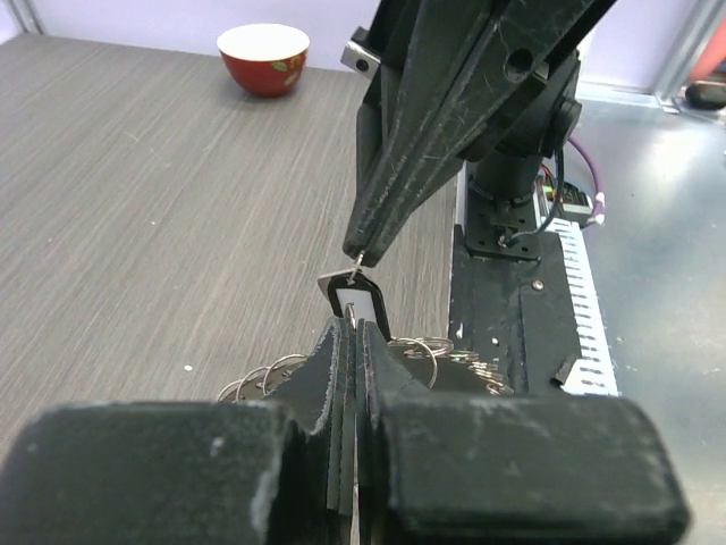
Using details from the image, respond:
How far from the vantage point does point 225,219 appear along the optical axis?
43.7cm

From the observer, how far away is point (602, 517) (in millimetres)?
29

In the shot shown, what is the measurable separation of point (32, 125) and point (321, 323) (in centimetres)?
46.2

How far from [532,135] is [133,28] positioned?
0.668 meters

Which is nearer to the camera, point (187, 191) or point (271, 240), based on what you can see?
point (271, 240)

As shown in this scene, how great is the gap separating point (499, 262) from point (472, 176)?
0.362 feet

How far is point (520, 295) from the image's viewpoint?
1.270 ft

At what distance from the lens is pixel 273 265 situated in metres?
0.400

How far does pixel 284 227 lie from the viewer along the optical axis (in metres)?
0.432

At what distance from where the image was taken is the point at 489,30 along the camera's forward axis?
134 mm

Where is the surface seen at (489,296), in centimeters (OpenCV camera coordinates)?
(10.9, 1.9, 38.6)

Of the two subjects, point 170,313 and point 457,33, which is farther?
point 170,313

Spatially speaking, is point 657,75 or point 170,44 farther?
point 170,44

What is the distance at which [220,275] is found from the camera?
1.275ft

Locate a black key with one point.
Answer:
[359, 304]

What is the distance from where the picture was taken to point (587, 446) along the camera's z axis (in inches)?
1.27

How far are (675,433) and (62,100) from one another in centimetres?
74.8

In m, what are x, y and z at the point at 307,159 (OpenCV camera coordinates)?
(-0.064, -0.132, 0.510)
